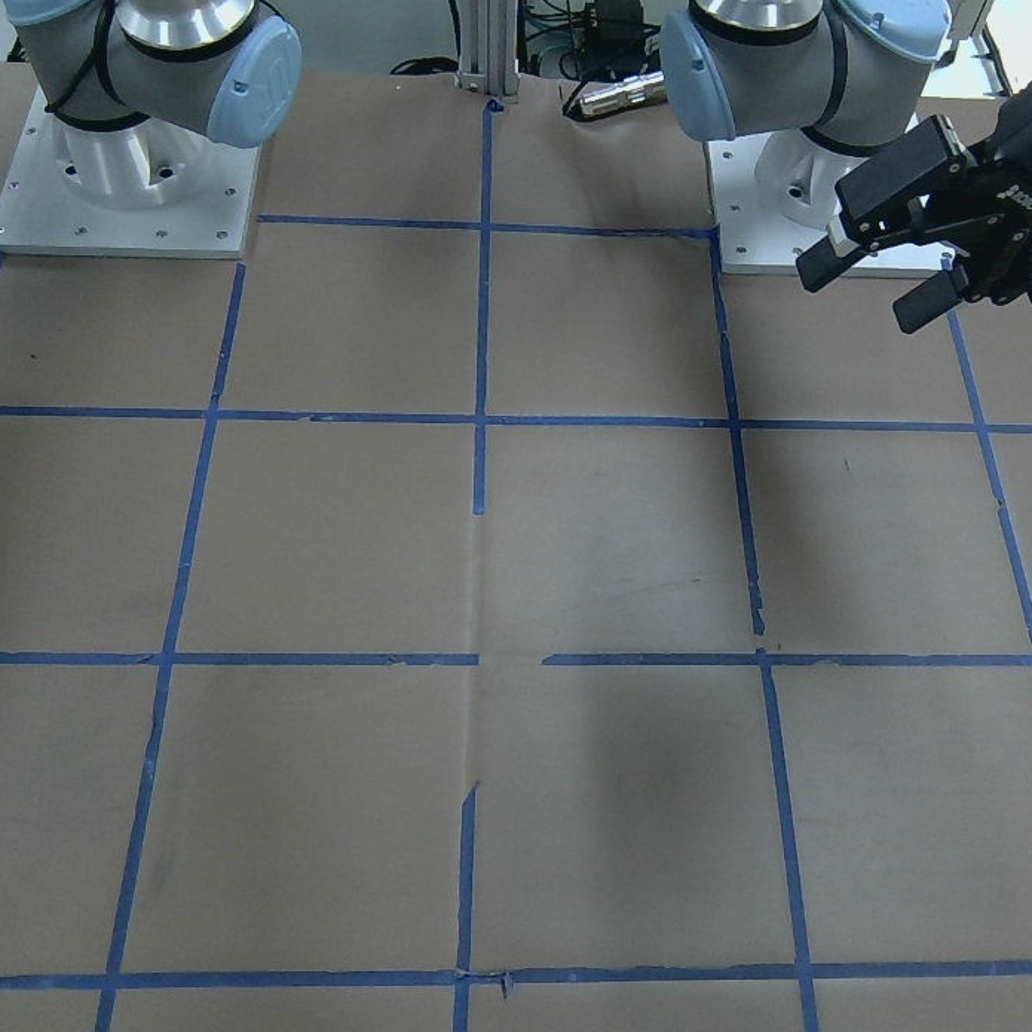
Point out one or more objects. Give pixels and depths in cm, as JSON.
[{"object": "silver metal cylinder", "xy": [636, 91], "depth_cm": 118.0}]
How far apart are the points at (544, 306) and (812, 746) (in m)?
0.497
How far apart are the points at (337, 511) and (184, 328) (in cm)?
25.9
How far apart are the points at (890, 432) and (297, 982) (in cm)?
69.2
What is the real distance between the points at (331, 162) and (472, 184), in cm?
15.9
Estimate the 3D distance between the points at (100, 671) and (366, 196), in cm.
55.8
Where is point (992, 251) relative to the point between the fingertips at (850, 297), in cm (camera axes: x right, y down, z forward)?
6.3, -1.5, -4.3
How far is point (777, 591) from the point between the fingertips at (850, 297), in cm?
36.8
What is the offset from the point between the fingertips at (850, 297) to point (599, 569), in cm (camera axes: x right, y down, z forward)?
-13.0, 17.3, 31.5
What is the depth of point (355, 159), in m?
1.137
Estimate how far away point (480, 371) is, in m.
0.993
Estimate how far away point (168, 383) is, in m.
0.975
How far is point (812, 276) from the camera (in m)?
0.544
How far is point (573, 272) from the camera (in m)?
1.061
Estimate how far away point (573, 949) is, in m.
0.744
